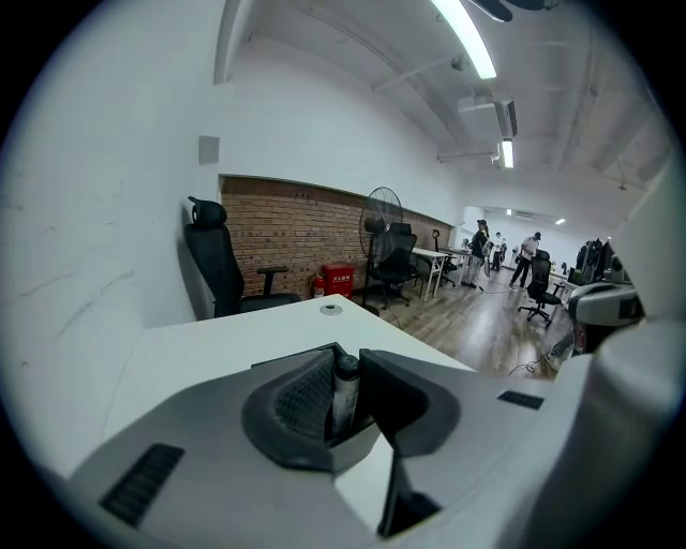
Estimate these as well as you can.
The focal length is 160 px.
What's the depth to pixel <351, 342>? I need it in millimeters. 333
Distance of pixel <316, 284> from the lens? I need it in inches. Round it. 70
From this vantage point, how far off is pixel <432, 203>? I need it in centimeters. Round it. 291
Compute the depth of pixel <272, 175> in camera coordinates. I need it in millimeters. 1211
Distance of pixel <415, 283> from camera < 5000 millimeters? Yep.
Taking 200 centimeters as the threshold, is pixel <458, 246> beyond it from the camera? Yep.
